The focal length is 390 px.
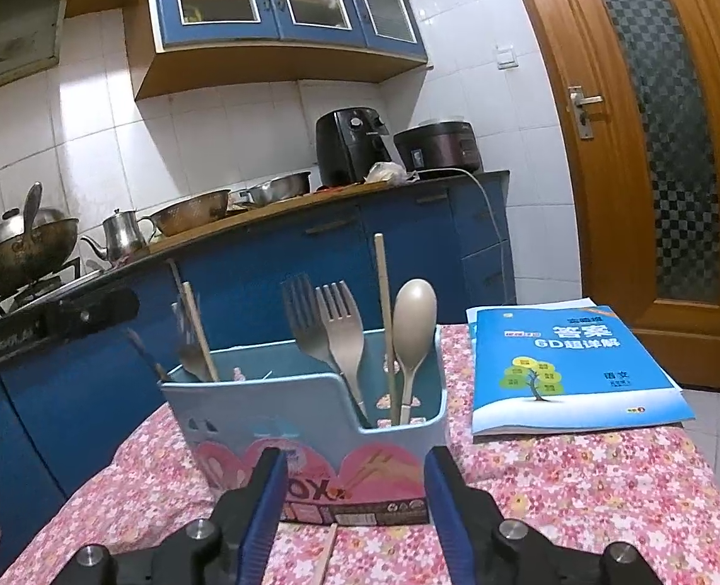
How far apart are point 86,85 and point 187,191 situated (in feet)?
1.751

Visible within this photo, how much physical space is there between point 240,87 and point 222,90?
2.87 inches

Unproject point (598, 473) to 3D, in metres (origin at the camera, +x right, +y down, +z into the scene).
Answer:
(0.171, 0.120, 0.214)

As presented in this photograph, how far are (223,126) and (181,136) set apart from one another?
0.157m

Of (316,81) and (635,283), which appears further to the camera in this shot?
(316,81)

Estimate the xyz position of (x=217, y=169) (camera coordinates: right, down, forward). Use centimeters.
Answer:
(-46.5, -42.4, 119.2)

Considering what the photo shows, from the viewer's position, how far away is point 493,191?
138.5cm

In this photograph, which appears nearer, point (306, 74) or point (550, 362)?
point (550, 362)

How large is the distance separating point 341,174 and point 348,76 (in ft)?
1.969

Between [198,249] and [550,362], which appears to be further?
[198,249]

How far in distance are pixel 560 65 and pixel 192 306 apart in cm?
131.4

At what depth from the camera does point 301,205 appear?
2.623 ft

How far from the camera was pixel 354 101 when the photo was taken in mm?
1566

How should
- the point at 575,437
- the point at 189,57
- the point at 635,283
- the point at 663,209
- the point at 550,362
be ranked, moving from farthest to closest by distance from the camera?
the point at 635,283, the point at 663,209, the point at 189,57, the point at 550,362, the point at 575,437

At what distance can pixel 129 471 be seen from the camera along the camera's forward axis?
343 mm

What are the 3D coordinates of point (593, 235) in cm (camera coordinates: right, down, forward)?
(77.4, -22.1, 112.2)

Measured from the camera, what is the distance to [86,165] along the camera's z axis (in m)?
0.900

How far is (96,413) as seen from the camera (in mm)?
542

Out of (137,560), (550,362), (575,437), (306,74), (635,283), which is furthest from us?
(306,74)

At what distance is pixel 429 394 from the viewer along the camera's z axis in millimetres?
241

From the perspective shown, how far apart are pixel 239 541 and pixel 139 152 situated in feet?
4.115

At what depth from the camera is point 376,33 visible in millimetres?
1230

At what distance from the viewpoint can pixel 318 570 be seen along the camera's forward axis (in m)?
0.180
